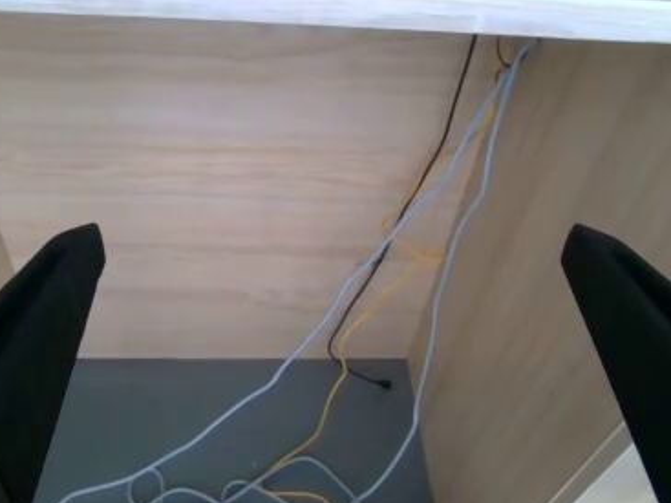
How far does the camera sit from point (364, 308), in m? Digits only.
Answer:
1.090
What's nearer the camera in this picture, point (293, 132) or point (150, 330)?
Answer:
point (293, 132)
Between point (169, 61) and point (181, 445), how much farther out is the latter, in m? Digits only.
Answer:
0.298
